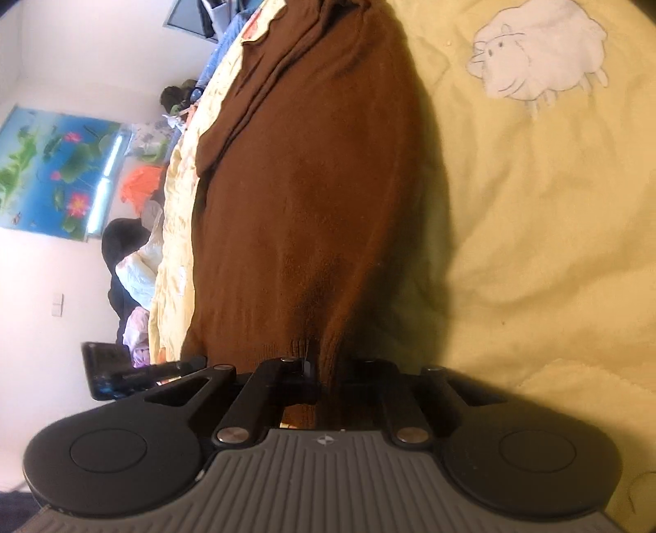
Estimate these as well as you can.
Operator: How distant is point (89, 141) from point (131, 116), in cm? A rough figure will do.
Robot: I'd say 51 centimeters.
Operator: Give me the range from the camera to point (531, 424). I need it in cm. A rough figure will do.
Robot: 5 centimeters from the camera.
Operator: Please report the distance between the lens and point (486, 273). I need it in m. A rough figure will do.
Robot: The depth is 0.10 meters.
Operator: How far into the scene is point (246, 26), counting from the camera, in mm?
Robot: About 576 millimeters.
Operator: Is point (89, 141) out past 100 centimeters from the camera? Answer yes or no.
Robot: yes
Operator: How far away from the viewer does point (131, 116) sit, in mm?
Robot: Around 2208 millimeters.
